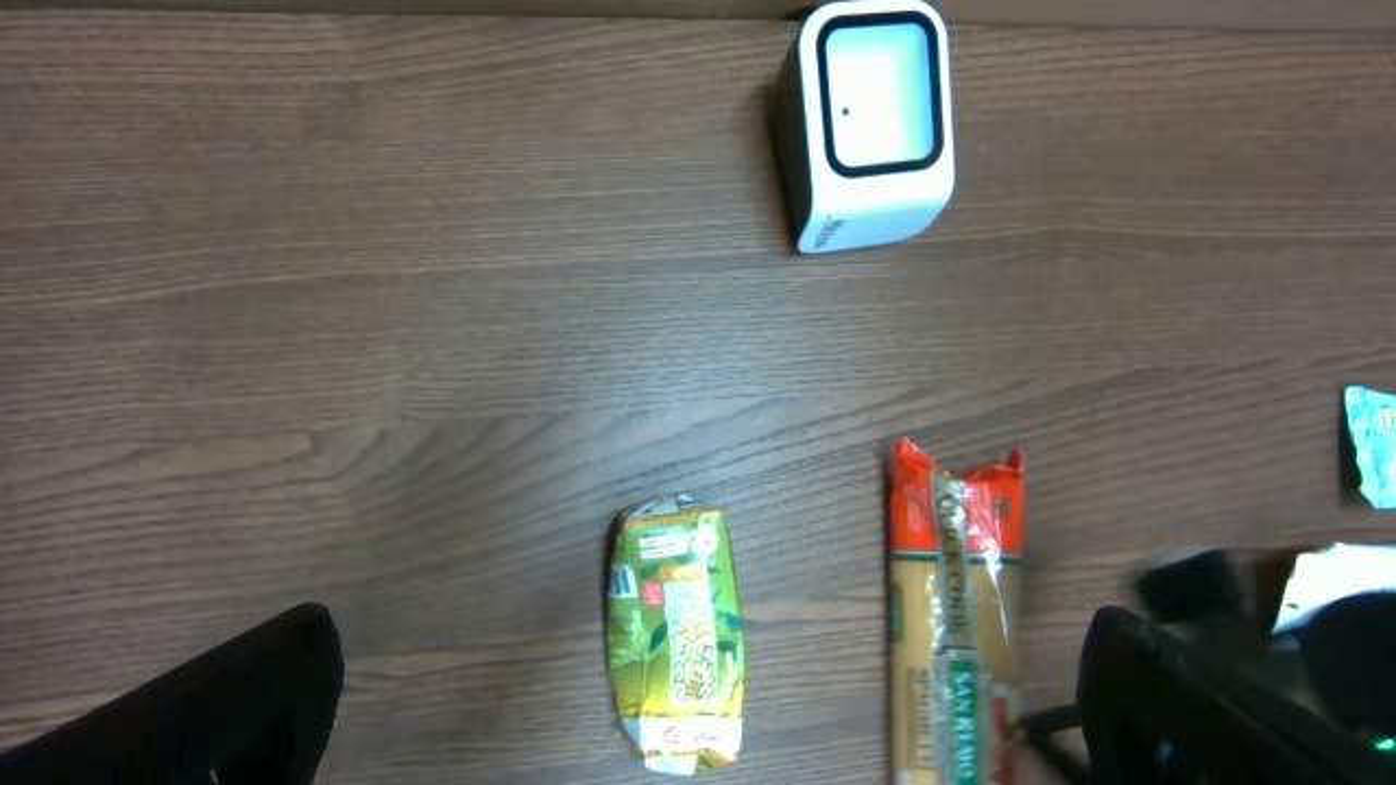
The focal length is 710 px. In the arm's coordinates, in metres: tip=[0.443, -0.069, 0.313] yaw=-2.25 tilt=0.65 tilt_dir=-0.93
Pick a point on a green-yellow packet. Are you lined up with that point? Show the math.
Green-yellow packet: at (677, 650)
Where the gripper would land if it went straight down: (596, 546)
Error right in the image ~ 0.042 m
Error up in the image ~ -0.052 m
Image right, in the arm's axes = (cos(yaw), sin(yaw)) = (cos(-2.25), sin(-2.25)) = (-0.628, -0.778)
Image up, in the arm's axes = (-sin(yaw), cos(yaw)) = (0.778, -0.628)
Move = error right * image right + error up * image up = 0.042 * (-0.628, -0.778) + (-0.052) * (0.778, -0.628) = (-0.067, 0.000) m
New position = tip + move = (0.443, -0.069) + (-0.067, 0.000) = (0.376, -0.069) m
Length of the move = sqrt((-0.067)**2 + 0.000**2) = 0.067 m
Lined up (within 0.02 m)? 0.067 >= 0.02, so no
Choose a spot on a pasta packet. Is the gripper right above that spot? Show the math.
Pasta packet: at (956, 513)
Where the gripper would land if it went straight down: (596, 546)
Error right in the image ~ 0.213 m
Error up in the image ~ 0.020 m
Image right, in the arm's axes = (cos(yaw), sin(yaw)) = (cos(-2.25), sin(-2.25)) = (-0.628, -0.778)
Image up, in the arm's axes = (-sin(yaw), cos(yaw)) = (0.778, -0.628)
Move = error right * image right + error up * image up = 0.213 * (-0.628, -0.778) + 0.020 * (0.778, -0.628) = (-0.118, -0.178) m
New position = tip + move = (0.443, -0.069) + (-0.118, -0.178) = (0.325, -0.247) m
Length of the move = sqrt((-0.118)**2 + (-0.178)**2) = 0.214 m
Lined up (within 0.02 m)? 0.214 >= 0.02, so no
